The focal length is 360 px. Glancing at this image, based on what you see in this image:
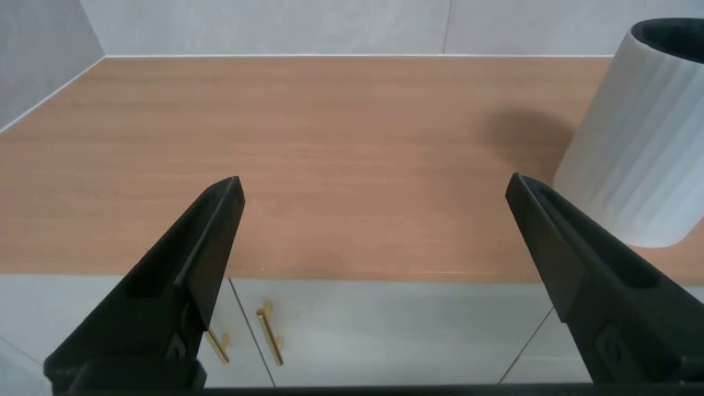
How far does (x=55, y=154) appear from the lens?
53.1 centimetres

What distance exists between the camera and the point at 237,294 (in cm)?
39.1

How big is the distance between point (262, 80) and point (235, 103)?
0.318ft

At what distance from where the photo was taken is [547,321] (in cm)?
44.7

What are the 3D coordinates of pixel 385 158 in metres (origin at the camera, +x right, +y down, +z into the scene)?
(0.048, -0.059, 0.506)

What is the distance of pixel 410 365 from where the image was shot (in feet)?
1.849

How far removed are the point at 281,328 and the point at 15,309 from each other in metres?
0.326

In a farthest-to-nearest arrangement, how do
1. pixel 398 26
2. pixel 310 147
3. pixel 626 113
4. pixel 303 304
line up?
pixel 398 26, pixel 310 147, pixel 303 304, pixel 626 113

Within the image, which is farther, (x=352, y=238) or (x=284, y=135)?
(x=284, y=135)

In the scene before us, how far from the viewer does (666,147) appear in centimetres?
30.7

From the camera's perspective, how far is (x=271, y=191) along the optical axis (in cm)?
45.7

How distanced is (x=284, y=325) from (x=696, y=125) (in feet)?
1.506

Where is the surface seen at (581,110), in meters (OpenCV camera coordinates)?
(0.391, -0.153, 0.601)

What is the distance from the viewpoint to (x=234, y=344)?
19.72 inches

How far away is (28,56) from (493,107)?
0.840 meters

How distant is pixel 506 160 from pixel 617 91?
0.182 metres

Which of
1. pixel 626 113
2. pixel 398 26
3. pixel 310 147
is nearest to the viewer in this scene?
pixel 626 113

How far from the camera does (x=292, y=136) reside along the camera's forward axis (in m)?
0.550

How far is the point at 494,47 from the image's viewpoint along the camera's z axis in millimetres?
767

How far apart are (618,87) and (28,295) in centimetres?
66.6

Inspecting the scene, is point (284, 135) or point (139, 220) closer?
point (139, 220)

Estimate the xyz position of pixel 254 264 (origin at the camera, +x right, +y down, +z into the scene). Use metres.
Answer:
(-0.103, 0.068, 0.375)

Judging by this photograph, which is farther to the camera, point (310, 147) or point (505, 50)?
point (505, 50)
